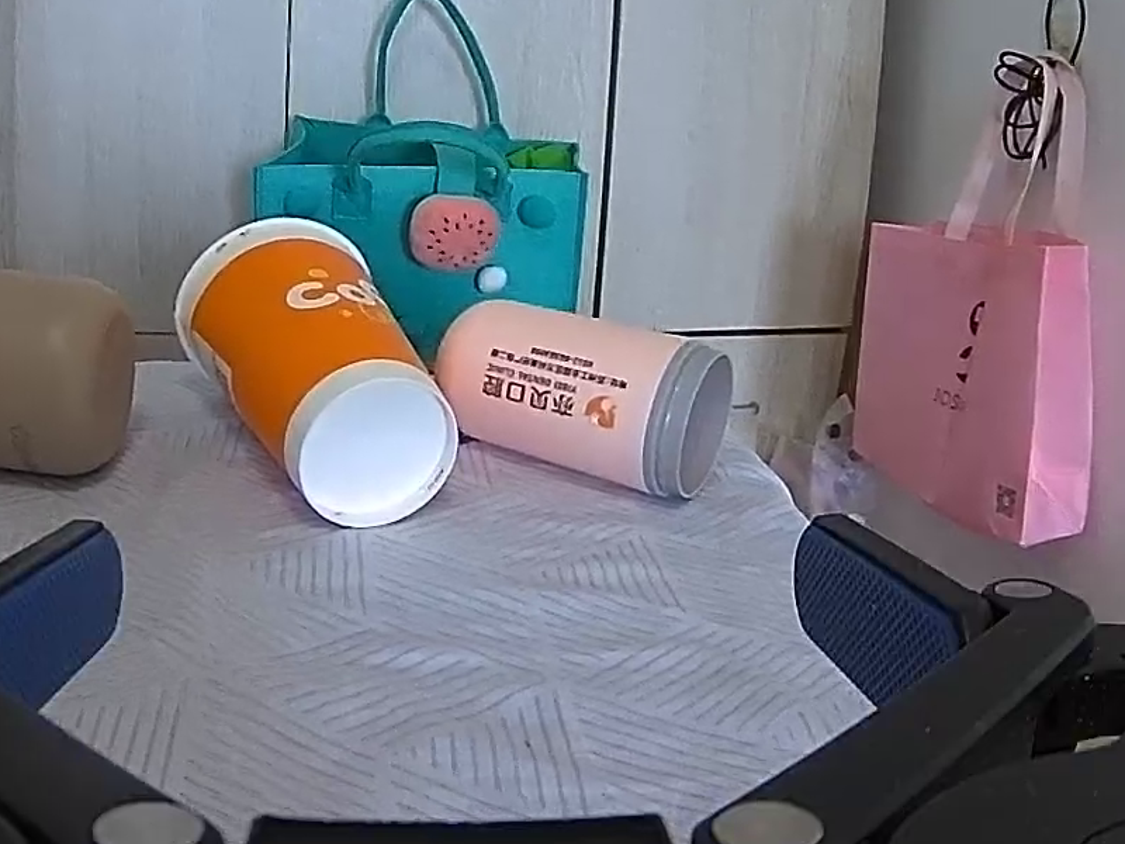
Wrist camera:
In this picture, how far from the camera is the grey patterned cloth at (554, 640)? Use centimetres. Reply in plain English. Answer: Seen from the camera, the grey patterned cloth at (554, 640) lies at a depth of 30.0 cm.
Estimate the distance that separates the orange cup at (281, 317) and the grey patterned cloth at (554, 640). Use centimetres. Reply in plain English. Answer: As the crow flies, the orange cup at (281, 317) to the grey patterned cloth at (554, 640) is 16.1 cm.
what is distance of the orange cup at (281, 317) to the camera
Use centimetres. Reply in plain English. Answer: In camera coordinates, the orange cup at (281, 317) has a depth of 38.9 cm.
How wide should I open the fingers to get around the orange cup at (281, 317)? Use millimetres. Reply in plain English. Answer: The width across the orange cup at (281, 317) works out to 66 mm.
